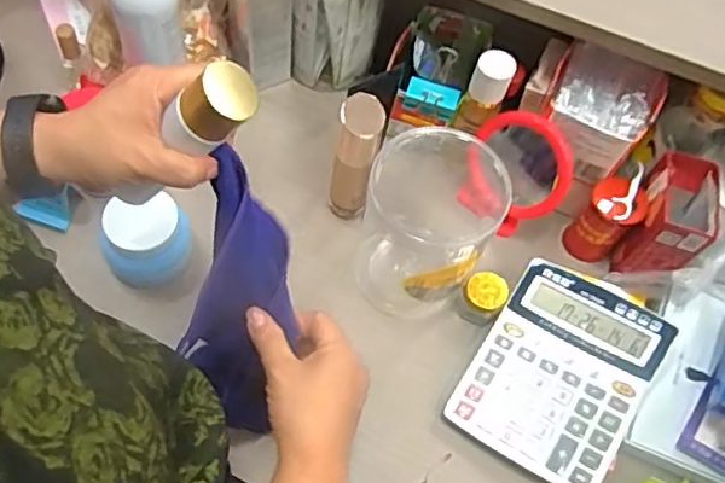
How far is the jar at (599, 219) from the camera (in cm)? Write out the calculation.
Edge pixels: (632, 179), (576, 259)
True size: about 9.6 cm
Size in the image = sqrt((632 - 576)^2 + (259 - 179)^2) = 98 px
Focal length: about 680 px
Distance from the camera = focal length * true size / size in the image = 680 * 9.6 / 98 = 66.6 cm
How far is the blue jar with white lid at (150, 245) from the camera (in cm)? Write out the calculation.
Edge pixels: (157, 193), (156, 287)
True size: about 9.0 cm
Size in the image = sqrt((157 - 156)^2 + (287 - 193)^2) = 94 px
Distance from the camera = focal length * true size / size in the image = 680 * 9.0 / 94 = 65.1 cm
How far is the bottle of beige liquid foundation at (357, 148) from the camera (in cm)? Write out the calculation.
Edge pixels: (365, 92), (344, 219)
True size: about 12.3 cm
Size in the image = sqrt((365 - 344)^2 + (219 - 92)^2) = 129 px
Distance from the camera = focal length * true size / size in the image = 680 * 12.3 / 129 = 64.8 cm
